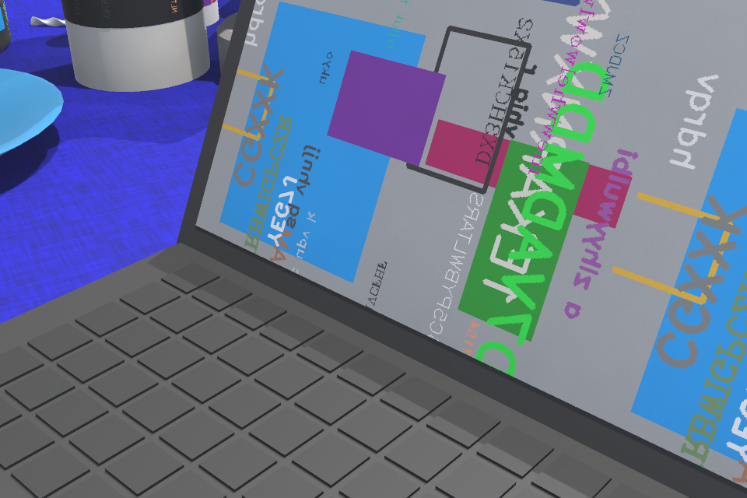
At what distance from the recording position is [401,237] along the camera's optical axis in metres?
0.327

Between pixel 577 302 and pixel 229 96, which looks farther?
pixel 229 96

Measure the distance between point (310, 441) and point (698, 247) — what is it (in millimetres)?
125

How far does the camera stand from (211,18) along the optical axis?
724 mm

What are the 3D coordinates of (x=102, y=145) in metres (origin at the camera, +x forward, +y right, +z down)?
(0.521, -0.147, -0.056)

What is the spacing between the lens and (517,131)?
0.989ft

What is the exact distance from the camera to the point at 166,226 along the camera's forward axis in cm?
43.6

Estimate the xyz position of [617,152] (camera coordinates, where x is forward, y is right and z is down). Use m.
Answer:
(0.280, 0.071, -0.028)

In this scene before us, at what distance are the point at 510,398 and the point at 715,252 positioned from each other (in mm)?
77

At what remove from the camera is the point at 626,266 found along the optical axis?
27.7cm

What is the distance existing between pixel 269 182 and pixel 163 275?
0.056m

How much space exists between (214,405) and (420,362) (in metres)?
0.069

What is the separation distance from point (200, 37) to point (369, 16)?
298 mm

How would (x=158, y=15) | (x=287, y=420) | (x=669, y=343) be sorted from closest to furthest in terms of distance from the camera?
(x=669, y=343) < (x=287, y=420) < (x=158, y=15)

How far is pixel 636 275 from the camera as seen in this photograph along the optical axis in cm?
27.5

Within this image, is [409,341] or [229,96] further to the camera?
[229,96]

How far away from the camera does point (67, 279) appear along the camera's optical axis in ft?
1.299

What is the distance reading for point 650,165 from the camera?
0.274 meters

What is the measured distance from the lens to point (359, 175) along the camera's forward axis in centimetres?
34.0

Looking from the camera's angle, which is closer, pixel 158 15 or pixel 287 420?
pixel 287 420

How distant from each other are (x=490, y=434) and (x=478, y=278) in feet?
0.165

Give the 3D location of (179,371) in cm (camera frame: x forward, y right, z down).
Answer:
(31.7, -6.4, 4.1)

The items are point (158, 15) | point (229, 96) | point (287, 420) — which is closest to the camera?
point (287, 420)
